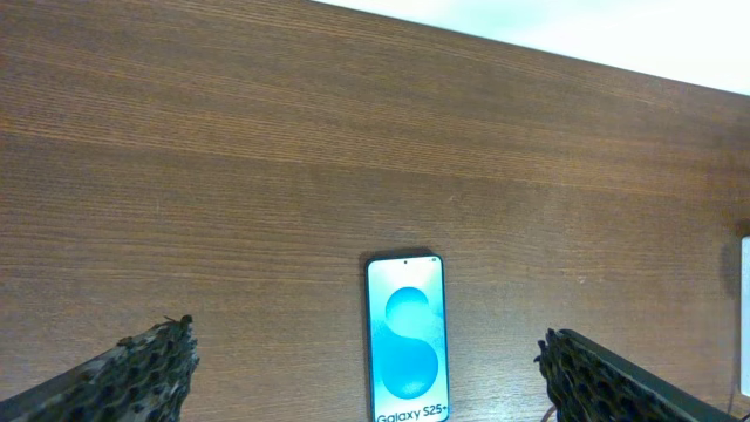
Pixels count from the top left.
Query: To grab the phone @ (404, 277), do I steer left or right? Answer in JSON.
Result: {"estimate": "right"}
Query: Camera distance of the phone @ (404, 277)? (Unit: mm) Answer in JSON.
Result: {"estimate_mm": 349}
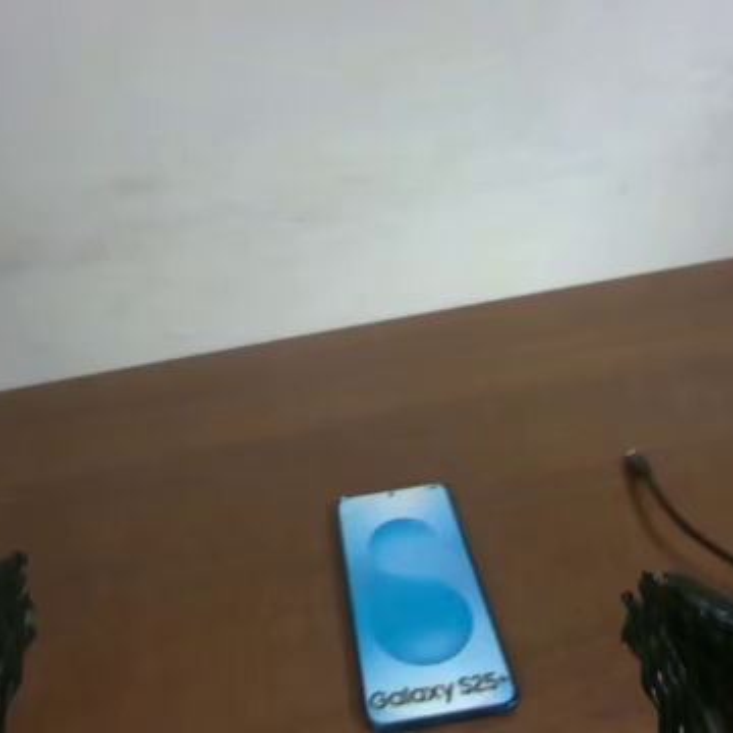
Query: To grab the phone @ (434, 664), do I steer left or right? Answer in JSON.
Result: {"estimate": "right"}
Query: Camera distance of the phone? (Unit: mm) Answer in JSON.
Result: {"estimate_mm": 337}
